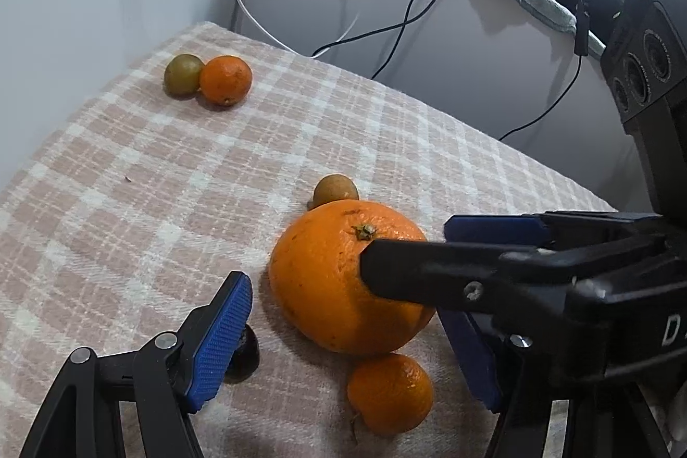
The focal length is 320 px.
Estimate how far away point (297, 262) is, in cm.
11.3
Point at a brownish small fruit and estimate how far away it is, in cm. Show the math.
Pixel: (334, 187)
Opposite edges: (313, 193), (354, 185)
Size in pixels = √((354 − 313)² + (193 − 185)²) = 42 px
True size ≈ 2.3 cm
Distance from the camera = focal length × true size / size in pixels = 320 × 2.3 / 42 = 17.5 cm
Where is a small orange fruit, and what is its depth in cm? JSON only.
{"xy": [389, 390], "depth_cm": 10.3}
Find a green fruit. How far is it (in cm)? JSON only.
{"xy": [183, 70], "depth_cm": 19.7}
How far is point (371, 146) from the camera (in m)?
0.247
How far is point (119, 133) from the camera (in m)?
0.167
